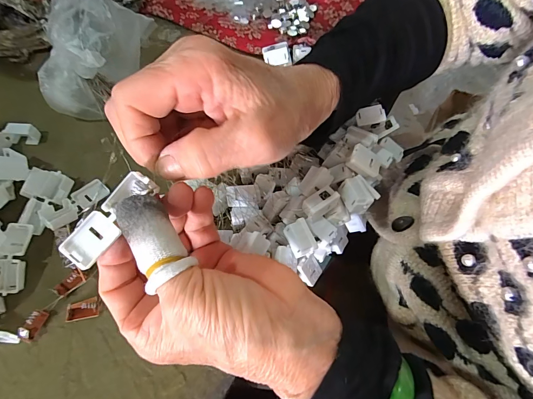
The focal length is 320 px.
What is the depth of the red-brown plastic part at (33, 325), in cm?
23.3
